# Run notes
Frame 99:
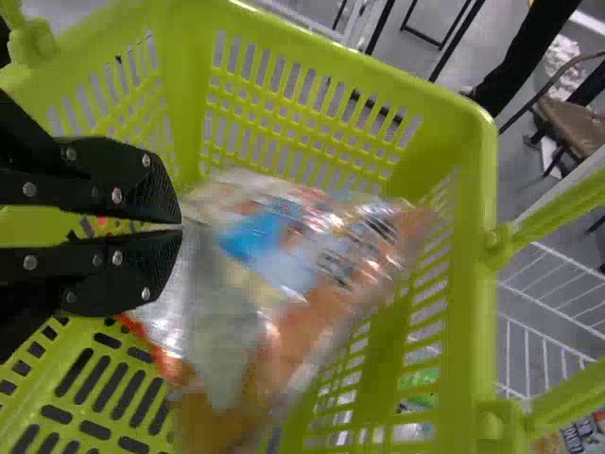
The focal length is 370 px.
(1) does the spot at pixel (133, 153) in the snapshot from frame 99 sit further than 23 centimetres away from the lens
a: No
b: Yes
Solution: a
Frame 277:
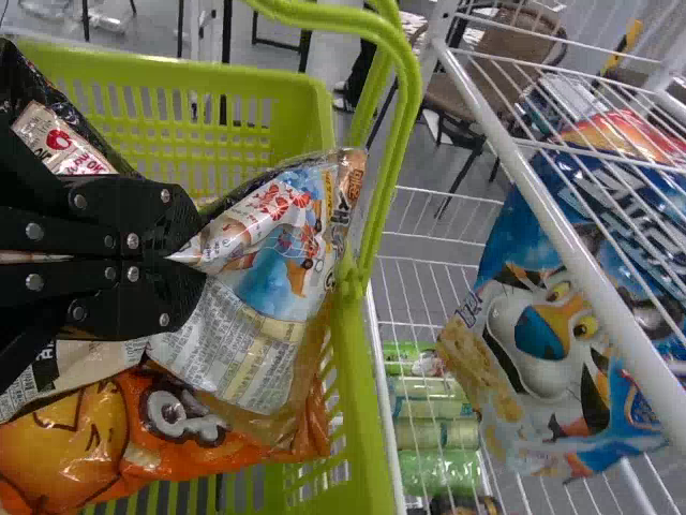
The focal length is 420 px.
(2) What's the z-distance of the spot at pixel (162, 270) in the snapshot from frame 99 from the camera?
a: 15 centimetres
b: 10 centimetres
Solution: a
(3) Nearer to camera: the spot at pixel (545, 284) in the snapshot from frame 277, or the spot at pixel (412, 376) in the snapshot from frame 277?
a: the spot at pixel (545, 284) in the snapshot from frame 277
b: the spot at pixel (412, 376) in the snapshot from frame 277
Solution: a
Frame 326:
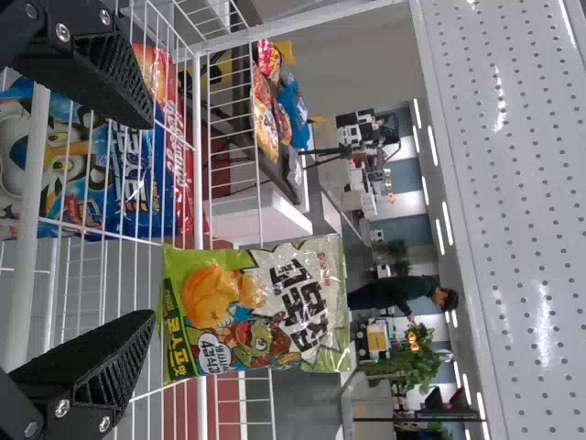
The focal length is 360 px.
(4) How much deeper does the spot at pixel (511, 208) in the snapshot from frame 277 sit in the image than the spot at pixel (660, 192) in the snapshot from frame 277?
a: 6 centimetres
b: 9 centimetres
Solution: b
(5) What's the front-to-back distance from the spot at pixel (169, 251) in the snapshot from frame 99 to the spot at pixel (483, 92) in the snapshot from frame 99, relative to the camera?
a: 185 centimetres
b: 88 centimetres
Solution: a
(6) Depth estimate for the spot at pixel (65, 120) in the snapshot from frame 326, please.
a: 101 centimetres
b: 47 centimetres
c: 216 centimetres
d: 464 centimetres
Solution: b
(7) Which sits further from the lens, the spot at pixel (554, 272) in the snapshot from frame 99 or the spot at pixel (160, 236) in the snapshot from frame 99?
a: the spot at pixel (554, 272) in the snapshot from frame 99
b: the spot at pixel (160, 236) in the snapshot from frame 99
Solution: a
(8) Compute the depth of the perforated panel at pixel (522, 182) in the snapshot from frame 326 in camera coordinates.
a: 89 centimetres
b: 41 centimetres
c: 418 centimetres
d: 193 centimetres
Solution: b
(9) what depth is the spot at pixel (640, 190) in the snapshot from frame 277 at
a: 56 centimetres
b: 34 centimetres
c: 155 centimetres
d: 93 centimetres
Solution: b
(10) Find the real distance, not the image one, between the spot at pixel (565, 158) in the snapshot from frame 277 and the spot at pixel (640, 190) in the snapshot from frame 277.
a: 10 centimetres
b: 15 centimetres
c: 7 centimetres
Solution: c
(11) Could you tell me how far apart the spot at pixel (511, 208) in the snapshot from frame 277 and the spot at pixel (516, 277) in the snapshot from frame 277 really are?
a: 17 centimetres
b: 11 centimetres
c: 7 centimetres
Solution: c
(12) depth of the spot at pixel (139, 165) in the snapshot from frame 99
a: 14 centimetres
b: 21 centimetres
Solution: a
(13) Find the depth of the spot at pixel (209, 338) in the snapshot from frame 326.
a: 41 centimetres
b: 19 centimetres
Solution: a
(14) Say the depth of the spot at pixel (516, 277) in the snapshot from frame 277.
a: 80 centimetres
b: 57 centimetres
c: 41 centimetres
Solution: c
